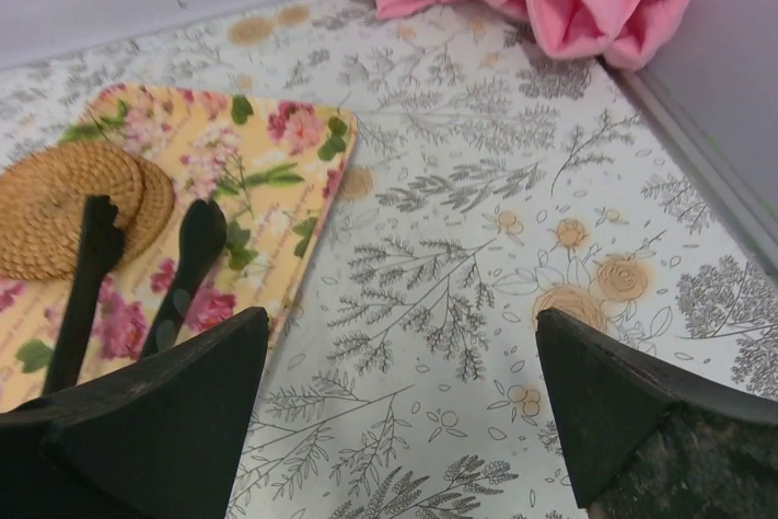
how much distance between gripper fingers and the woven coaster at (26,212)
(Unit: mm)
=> 288 millimetres
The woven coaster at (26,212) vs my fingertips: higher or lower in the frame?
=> higher
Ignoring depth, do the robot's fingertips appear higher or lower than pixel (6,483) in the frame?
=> higher
